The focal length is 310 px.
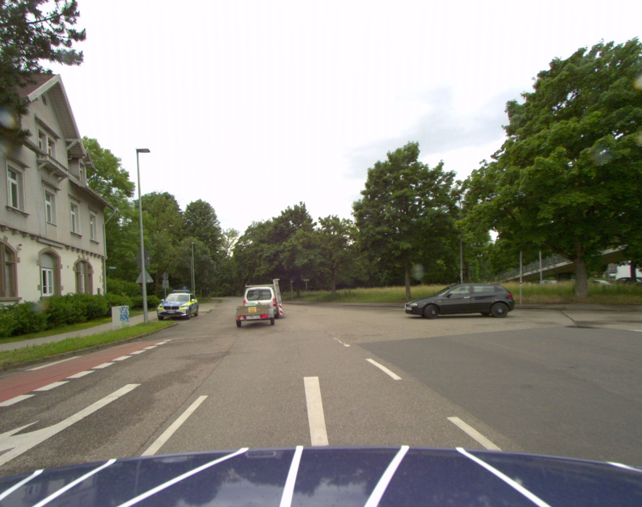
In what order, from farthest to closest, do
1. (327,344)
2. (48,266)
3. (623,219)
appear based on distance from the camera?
1. (623,219)
2. (48,266)
3. (327,344)

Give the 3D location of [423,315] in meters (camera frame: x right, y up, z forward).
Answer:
(4.20, -2.60, 13.05)

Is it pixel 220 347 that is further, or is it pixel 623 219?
pixel 623 219

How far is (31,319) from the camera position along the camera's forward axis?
11188mm

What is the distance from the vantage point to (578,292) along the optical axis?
1949 cm

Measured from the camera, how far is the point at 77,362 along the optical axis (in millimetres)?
7404

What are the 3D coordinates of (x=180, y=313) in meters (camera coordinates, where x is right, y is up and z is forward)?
(-8.27, -3.50, 17.41)

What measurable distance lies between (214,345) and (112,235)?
33575 millimetres

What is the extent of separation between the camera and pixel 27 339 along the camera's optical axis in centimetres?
1051

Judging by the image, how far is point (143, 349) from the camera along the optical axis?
29.1ft

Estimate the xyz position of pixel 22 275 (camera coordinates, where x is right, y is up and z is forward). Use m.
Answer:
(-14.64, -1.07, 14.26)

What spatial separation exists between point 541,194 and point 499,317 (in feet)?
34.1

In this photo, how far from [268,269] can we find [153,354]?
116 ft

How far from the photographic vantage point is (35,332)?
11268 millimetres

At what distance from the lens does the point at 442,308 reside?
42.2 feet

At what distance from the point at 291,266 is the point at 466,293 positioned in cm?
2327

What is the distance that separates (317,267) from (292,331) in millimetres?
24035

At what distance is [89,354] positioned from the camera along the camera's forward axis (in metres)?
8.38

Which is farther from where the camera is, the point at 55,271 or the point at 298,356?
the point at 55,271

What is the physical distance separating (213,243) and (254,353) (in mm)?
60270

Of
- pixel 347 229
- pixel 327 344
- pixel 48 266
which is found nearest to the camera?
pixel 327 344

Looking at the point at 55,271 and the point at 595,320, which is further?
the point at 55,271

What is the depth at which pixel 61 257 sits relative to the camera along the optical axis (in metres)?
18.0
